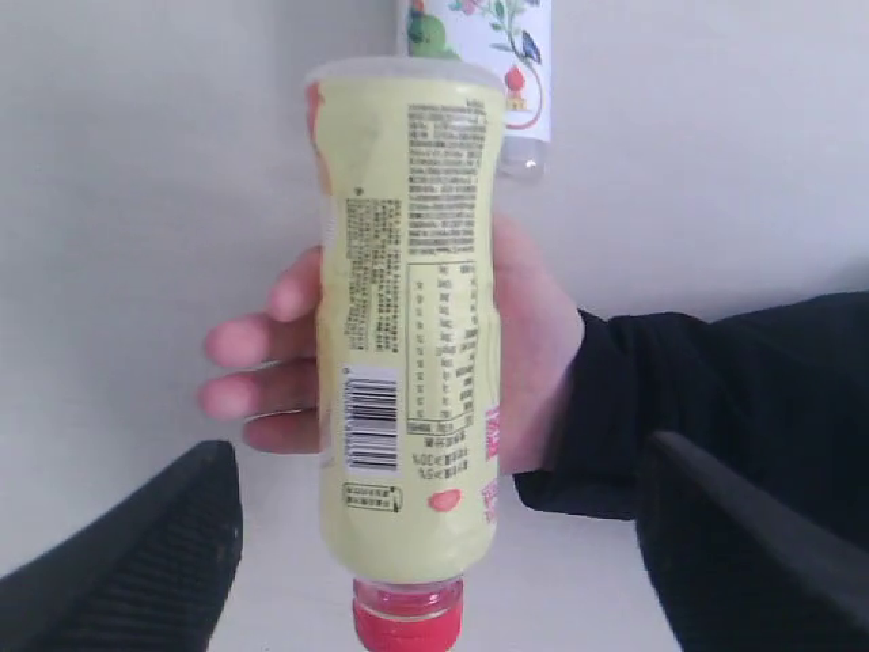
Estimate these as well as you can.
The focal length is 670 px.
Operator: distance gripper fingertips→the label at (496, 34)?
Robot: approx 202 millimetres
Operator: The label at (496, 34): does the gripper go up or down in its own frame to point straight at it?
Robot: up
